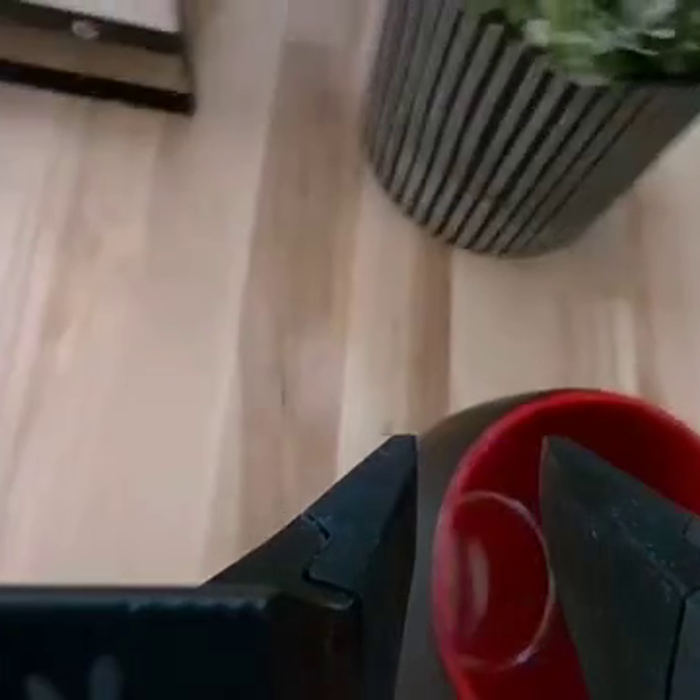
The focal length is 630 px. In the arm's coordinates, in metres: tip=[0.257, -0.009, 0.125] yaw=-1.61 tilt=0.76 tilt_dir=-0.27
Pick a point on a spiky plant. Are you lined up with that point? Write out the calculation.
Spiky plant: at (613, 39)
Going straight down, the gripper lands at: (379, 545)
Offset right in the picture: about 0.033 m
Offset up in the picture: about 0.099 m
Picture right, in the arm's axes = (cos(yaw), sin(yaw)) = (cos(-1.61), sin(-1.61)) = (-0.039, -0.999)
Picture up, in the arm's axes = (-sin(yaw), cos(yaw)) = (0.999, -0.039)
Move = offset right * picture right + offset up * picture up = 0.033 * (-0.039, -0.999) + 0.099 * (0.999, -0.039) = (0.098, -0.037) m
Goal = tip + move = (0.257, -0.009) + (0.098, -0.037) = (0.355, -0.046) m
Distance to move = sqrt(0.098^2 + (-0.037)^2) = 0.105 m
Lined up (within 0.02 m)? 0.105 >= 0.02, so no
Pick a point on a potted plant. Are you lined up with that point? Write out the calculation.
Potted plant: at (535, 94)
Going straight down, the gripper lands at: (379, 545)
Offset right in the picture: about 0.031 m
Offset up in the picture: about 0.124 m
Picture right, in the arm's axes = (cos(yaw), sin(yaw)) = (cos(-1.61), sin(-1.61)) = (-0.039, -0.999)
Picture up, in the arm's axes = (-sin(yaw), cos(yaw)) = (0.999, -0.039)
Move = offset right * picture right + offset up * picture up = 0.031 * (-0.039, -0.999) + 0.124 * (0.999, -0.039) = (0.123, -0.036) m
Goal = tip + move = (0.257, -0.009) + (0.123, -0.036) = (0.380, -0.045) m
Distance to move = sqrt(0.123^2 + (-0.036)^2) = 0.128 m
Lined up (within 0.02 m)? 0.128 >= 0.02, so no
